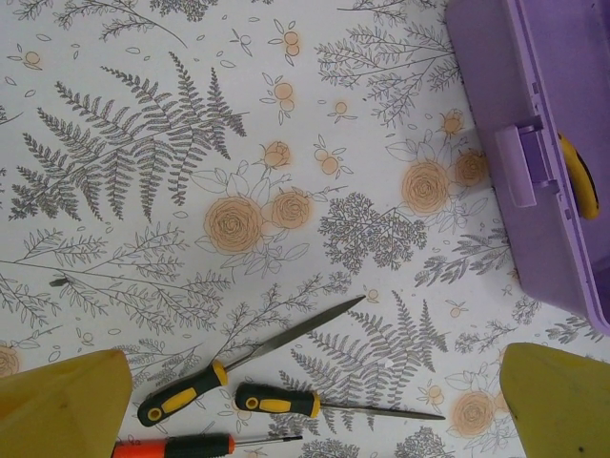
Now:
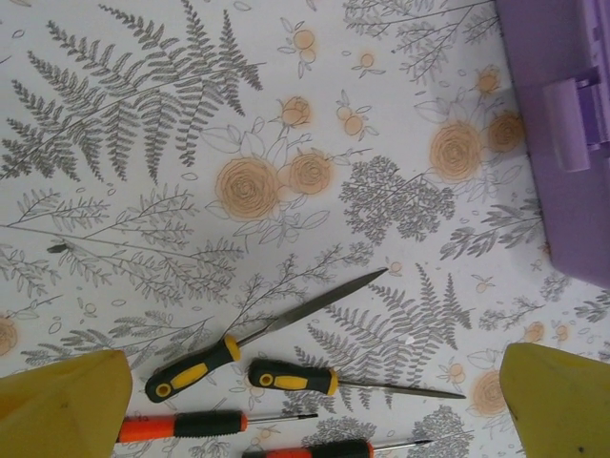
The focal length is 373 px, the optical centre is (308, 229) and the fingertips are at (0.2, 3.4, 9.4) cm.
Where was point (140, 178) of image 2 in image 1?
[135, 217]
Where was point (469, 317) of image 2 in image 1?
[445, 340]
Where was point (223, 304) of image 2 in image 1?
[211, 332]
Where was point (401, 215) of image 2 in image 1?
[377, 246]
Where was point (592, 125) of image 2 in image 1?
[540, 164]
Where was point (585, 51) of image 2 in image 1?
[528, 102]
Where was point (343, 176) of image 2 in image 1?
[322, 211]
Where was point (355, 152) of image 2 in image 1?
[332, 189]
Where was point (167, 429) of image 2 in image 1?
[158, 453]
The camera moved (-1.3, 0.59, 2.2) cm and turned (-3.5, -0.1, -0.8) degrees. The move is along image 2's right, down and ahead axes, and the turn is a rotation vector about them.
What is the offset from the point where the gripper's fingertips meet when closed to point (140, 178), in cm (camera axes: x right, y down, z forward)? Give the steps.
In image 1: (135, 217)
Lens distortion: small
Corrected for the turn = (135, 217) rotated by (3.5, 0.1, 0.8) degrees = (135, 192)
Parallax in y = 192 - 178 = 14 px
Pixels from centre = 192 - 229 = -37 px
Depth = (focal length * move down - pixels from centre * move ahead) / parallax = (373 * 0.59 - (-37) * 2.2) / 14 = (220.07 - (-81.4)) / 14 = 301.47 / 14 = 21.5 cm
Right of the camera = (x - centre x) * depth / focal length = (140 - 308) * 21.5 / 373 = -9.7 cm
Down from the camera = (y - centre y) * depth / focal length = (178 - 229) * 21.5 / 373 = -2.9 cm
Offset = (right, down, depth) - fingertips = (-9.7, -2.9, 21.5) - (0.2, 3.4, 9.4) = (-9.9, -6.3, 12.1) cm
Between the fingers? no
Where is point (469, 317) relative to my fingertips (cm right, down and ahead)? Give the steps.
In image 1: (445, 340)
Lens distortion: small
Corrected for the turn = (445, 340) rotated by (3.5, 0.1, 0.8) degrees = (442, 318)
Parallax in x = 442 - 469 = -27 px
Pixels from centre = 442 - 308 = 134 px
Depth = (focal length * move right - pixels from centre * move ahead) / parallax = (373 * (-1.3) - 134 * 2.2) / (-27) = (-484.9 - 294.8) / (-27) = -779.7 / (-27) = 28.9 cm
Right of the camera = (x - centre x) * depth / focal length = (469 - 308) * 28.9 / 373 = 12.5 cm
Down from the camera = (y - centre y) * depth / focal length = (317 - 229) * 28.9 / 373 = 6.8 cm
Offset = (right, down, depth) - fingertips = (12.5, 6.8, 28.9) - (0.2, 3.4, 9.4) = (12.3, 3.4, 19.5) cm
Between the fingers? no
